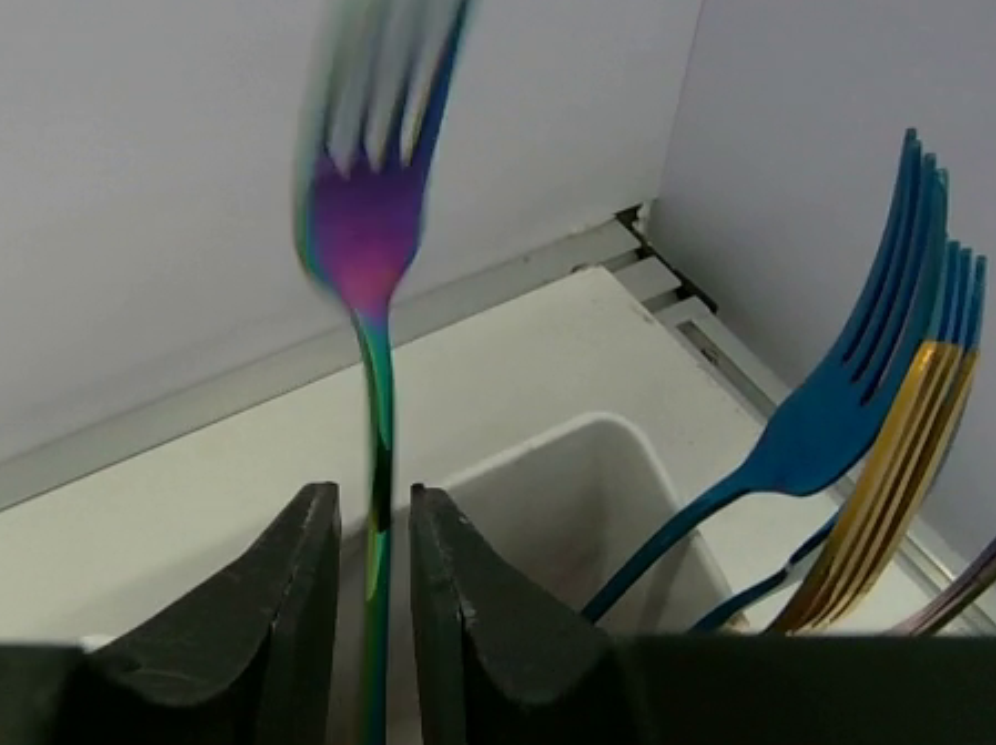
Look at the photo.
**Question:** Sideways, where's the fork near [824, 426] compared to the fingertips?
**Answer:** right: 74 mm

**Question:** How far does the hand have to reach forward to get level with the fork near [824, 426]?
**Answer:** 6 mm

